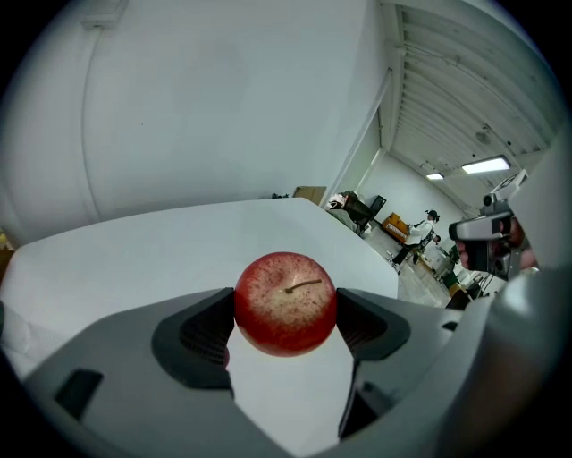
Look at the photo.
Operator: Locate the red apple and estimate the distance from the camera (centimeters). If it isn't there, say 'None'.
Robot: (286, 303), 6.5 cm
Operator: distance camera the spot at (344, 164)
Reply in plain English.
Robot: The scene depth at the spot at (344, 164) is 142.3 cm.
